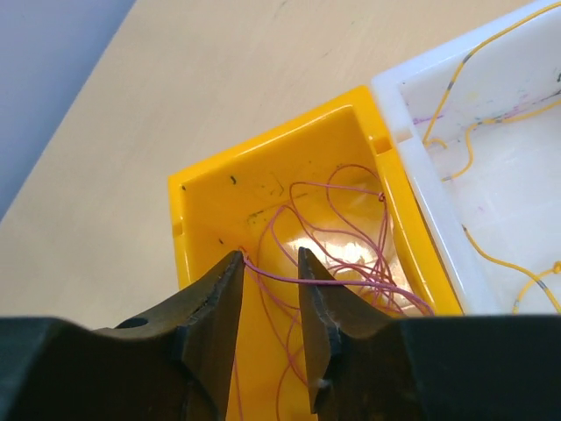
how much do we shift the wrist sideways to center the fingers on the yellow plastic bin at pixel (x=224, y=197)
Left by 2.9 cm.
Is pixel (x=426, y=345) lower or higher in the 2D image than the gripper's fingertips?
Lower.
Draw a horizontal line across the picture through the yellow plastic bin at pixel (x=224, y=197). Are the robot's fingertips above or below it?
Below.
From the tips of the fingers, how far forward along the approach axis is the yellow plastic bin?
6.2 cm.
